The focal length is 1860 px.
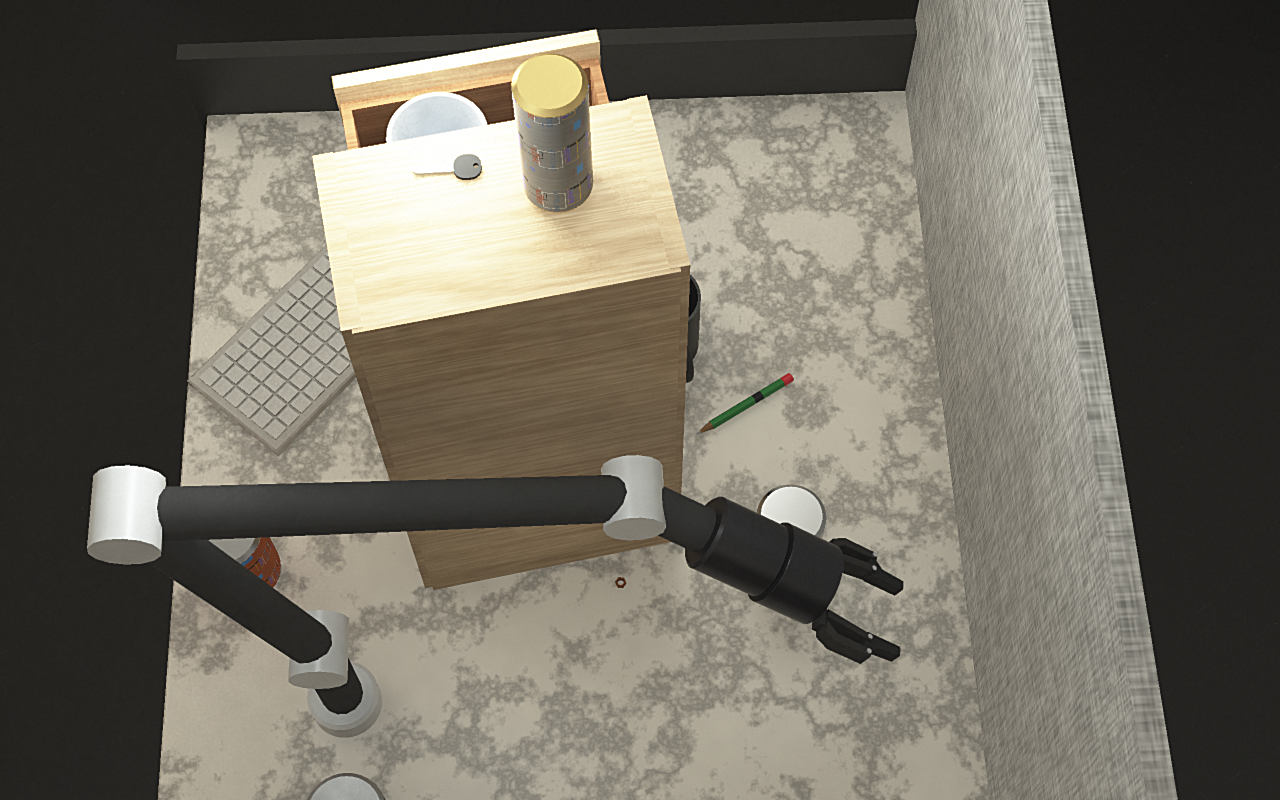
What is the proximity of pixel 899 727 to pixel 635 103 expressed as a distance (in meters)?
0.698

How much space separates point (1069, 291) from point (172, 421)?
5.445 ft

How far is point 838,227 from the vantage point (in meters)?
2.028

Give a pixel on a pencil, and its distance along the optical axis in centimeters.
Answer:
[747, 403], 192.7 centimeters

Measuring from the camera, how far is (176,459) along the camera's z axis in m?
2.678

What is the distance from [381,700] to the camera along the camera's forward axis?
5.886 feet

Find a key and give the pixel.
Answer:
[458,167]

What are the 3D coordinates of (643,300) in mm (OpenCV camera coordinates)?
(3, -75, 1398)

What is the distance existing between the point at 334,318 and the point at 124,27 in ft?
4.160

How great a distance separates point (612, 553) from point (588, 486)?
0.352 metres

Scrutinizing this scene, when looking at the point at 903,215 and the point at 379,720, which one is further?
the point at 903,215

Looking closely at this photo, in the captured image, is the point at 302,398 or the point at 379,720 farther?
the point at 302,398

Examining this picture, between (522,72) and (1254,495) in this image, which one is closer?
(522,72)

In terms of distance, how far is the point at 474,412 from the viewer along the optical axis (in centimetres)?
150.9

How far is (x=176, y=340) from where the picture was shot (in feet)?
9.055

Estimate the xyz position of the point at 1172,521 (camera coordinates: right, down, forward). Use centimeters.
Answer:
(75.3, 17.2, 262.9)

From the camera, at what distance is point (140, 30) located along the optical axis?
3.001m

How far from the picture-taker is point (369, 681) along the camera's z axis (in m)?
1.776

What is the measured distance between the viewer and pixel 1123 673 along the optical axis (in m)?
1.268
